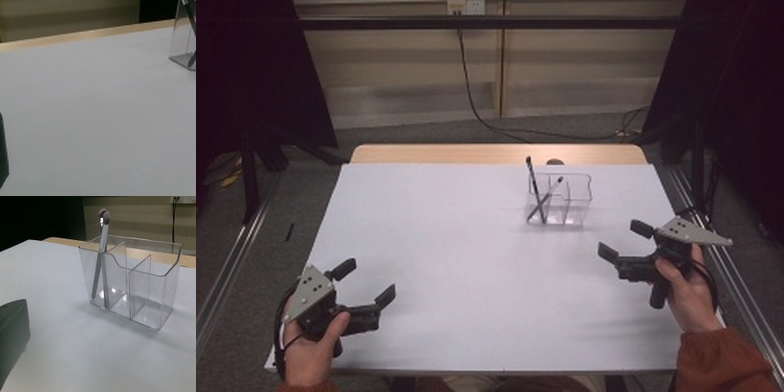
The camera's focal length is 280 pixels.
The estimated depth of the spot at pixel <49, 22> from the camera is 161.2 centimetres.
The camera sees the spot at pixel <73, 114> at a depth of 30.3 centimetres.
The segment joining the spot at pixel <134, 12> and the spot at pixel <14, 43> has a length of 151.6 centimetres.
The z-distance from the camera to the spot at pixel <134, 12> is 190.3 centimetres.
